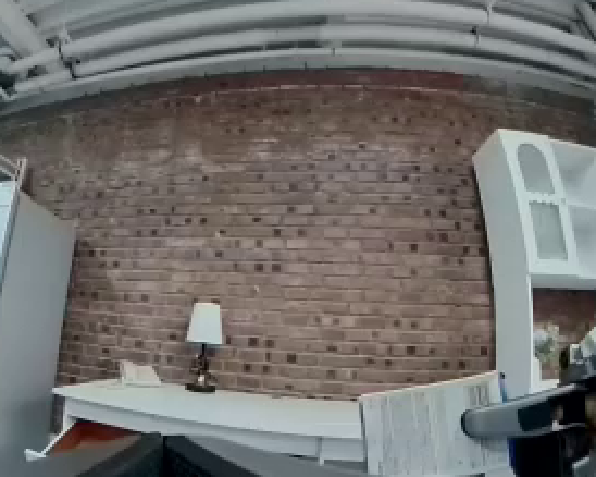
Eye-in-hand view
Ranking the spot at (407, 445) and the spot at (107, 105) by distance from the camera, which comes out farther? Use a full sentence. Depth comparison of the spot at (407, 445) and the spot at (107, 105): the farther is the spot at (107, 105).
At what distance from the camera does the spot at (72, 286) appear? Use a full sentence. The z-distance from the camera to the spot at (72, 286) is 1.42 metres.
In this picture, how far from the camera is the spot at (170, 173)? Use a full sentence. From the lens, the spot at (170, 173) is about 1.67 metres away.
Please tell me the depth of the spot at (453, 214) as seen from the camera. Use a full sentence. The spot at (453, 214) appears at a camera distance of 1.76 metres.
